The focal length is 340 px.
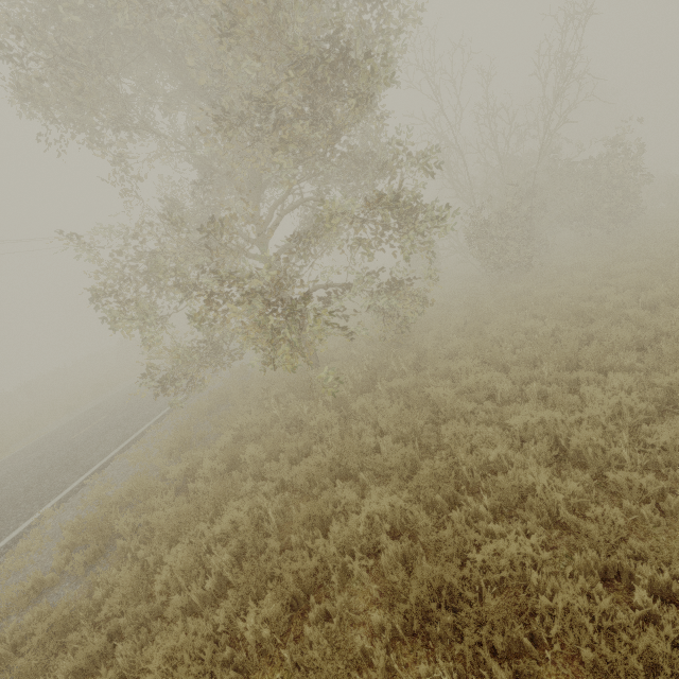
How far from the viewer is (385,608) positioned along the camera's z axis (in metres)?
4.06

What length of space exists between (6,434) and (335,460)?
20694mm

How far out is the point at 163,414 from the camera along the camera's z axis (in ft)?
42.4

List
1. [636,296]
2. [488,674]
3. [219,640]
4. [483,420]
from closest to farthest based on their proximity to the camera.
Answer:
1. [488,674]
2. [219,640]
3. [483,420]
4. [636,296]

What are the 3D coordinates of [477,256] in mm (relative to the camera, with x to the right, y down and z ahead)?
(6108, -3674, 14977)

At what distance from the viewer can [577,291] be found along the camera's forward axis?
454 inches

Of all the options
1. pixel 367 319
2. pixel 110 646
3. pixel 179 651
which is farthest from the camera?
pixel 367 319

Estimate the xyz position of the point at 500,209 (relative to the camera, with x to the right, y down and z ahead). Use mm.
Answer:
(7235, -5850, 15281)

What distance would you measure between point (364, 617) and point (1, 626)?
603 cm

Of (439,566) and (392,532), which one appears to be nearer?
(439,566)

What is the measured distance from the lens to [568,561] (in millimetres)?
3883

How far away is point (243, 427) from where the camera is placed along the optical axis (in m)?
9.27

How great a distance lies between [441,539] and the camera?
426 cm

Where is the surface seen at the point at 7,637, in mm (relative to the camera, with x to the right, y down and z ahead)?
(-4696, 4215, 4809)

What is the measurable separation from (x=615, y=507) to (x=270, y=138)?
8738 mm

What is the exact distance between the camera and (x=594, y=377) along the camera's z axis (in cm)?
645

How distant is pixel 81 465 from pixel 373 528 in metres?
10.2

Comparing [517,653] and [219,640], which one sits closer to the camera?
[517,653]

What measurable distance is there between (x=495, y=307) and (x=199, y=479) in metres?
11.3

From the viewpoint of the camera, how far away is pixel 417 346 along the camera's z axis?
10.5 metres

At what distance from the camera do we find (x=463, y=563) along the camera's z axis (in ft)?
14.0

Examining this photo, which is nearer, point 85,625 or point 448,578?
point 448,578

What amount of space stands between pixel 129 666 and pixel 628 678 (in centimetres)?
528
